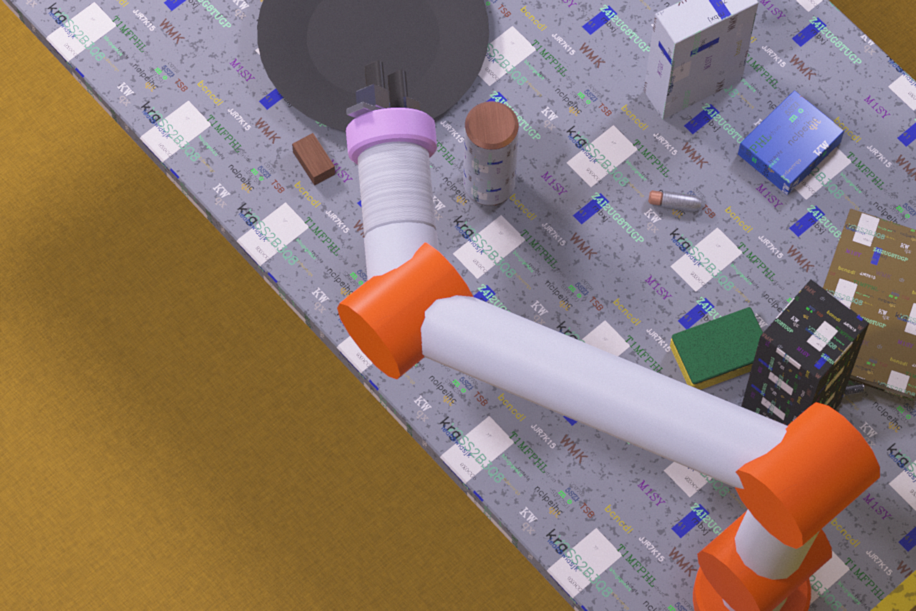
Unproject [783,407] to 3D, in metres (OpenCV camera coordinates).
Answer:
(0.310, 0.097, 2.705)

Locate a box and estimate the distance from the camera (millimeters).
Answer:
(791,142), 2892 millimeters

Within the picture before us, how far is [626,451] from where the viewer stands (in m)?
2.784

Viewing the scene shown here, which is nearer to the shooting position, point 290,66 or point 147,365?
point 290,66

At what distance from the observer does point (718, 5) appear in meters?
2.801

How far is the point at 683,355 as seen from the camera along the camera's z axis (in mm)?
2796

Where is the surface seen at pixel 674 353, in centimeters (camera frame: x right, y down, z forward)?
(21.5, 4.8, 281.8)

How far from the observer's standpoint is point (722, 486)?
2770mm

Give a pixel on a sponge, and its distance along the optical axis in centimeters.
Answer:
(717, 348), 279.9 centimeters

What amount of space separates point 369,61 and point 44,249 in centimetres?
77.6

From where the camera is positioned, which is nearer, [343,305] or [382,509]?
[343,305]

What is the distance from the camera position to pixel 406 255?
2475 millimetres

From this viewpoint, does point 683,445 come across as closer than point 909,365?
Yes

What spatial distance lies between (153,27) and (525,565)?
84.8cm

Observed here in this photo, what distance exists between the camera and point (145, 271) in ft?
11.683

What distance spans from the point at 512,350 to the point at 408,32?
2.081 feet

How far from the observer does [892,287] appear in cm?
284.3

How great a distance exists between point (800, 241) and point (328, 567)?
0.823m

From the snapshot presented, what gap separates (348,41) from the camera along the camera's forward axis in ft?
9.714
